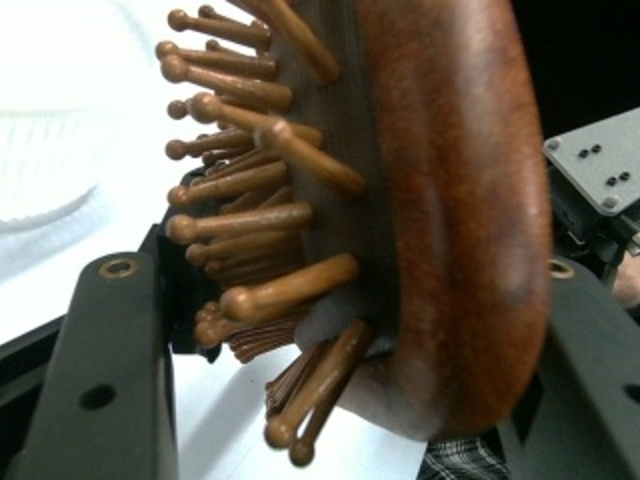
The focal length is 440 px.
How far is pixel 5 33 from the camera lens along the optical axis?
0.819ft

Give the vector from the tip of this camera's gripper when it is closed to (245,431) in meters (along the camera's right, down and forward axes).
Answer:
(-0.039, 0.114, 0.138)

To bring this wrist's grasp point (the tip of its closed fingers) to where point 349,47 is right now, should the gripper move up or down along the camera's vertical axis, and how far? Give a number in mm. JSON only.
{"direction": "up", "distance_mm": 27}

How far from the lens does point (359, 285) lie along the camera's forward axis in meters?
0.077

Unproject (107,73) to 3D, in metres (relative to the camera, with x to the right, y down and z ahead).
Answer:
(-0.131, -0.103, 0.256)

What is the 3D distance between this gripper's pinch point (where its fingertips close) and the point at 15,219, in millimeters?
191

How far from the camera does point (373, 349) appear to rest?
7.8cm

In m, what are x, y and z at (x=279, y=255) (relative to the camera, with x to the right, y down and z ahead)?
(-0.009, 0.003, 0.092)

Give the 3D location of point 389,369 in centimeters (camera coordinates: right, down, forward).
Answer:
(1.1, 2.1, 7.1)

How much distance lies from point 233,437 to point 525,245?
229 millimetres

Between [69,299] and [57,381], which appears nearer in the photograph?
[57,381]

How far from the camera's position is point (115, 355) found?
2.40 inches

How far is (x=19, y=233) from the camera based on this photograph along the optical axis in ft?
0.725

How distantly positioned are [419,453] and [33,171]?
0.310 metres

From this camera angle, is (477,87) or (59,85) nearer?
(477,87)

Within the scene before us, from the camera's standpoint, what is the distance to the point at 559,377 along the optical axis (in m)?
0.065

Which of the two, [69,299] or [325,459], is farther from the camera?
[325,459]

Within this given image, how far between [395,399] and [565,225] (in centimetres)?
24.2

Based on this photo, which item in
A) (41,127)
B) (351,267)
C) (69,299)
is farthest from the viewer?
(69,299)

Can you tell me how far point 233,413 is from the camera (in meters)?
0.248

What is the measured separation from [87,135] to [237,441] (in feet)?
0.591

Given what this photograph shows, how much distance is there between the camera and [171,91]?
36.5cm

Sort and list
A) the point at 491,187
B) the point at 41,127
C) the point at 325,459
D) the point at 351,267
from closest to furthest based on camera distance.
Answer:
the point at 491,187
the point at 351,267
the point at 41,127
the point at 325,459

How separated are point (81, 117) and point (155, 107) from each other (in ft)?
0.566

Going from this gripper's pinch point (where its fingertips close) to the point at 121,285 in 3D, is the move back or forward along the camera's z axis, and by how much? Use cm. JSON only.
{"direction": "back", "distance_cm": 3.2}

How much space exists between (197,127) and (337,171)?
32.1 centimetres

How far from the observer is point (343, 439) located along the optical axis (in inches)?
11.34
